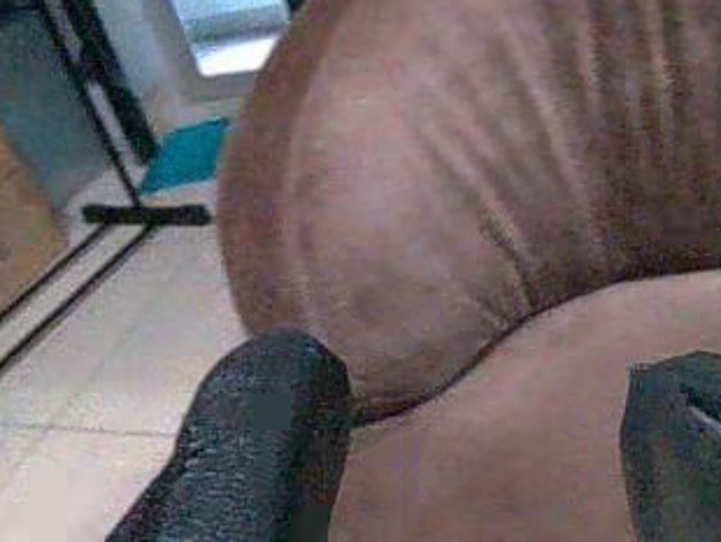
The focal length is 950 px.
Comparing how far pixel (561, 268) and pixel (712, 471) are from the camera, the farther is pixel (561, 268).
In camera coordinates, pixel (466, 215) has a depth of 779 mm.
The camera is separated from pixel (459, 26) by 772 mm.
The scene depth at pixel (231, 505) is 67 mm.
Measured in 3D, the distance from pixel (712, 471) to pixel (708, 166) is 754 mm.
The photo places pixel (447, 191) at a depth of 768 mm.
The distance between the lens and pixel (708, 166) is 775 mm.
